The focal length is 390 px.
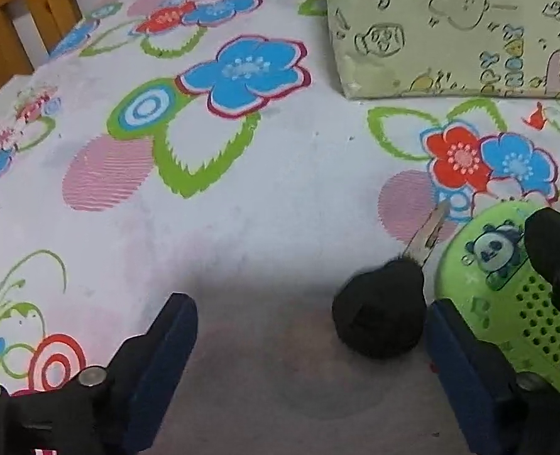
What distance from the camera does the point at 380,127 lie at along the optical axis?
0.180 meters

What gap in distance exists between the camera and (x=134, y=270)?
0.149 metres

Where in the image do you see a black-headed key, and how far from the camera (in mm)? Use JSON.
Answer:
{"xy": [389, 300], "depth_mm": 121}

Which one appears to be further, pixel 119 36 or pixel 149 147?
pixel 119 36

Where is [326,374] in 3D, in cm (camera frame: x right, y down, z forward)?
(1.4, 4.7, 11.6)

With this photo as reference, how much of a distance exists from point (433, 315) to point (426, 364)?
0.068 ft

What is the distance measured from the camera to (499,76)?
170mm

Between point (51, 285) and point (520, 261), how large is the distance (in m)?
0.189

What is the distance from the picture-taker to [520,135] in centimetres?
16.5

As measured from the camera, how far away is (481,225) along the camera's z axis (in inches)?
5.17

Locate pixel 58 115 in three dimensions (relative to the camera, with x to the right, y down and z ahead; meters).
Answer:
(-0.156, -0.074, 0.230)

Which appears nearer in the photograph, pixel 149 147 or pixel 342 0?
pixel 342 0

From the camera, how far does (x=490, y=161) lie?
0.159 m

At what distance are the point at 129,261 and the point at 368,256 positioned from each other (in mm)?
96

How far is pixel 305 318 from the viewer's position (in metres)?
0.129

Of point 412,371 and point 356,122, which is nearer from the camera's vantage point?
point 412,371

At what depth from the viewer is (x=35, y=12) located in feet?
1.719

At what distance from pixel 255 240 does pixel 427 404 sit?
8.7 cm
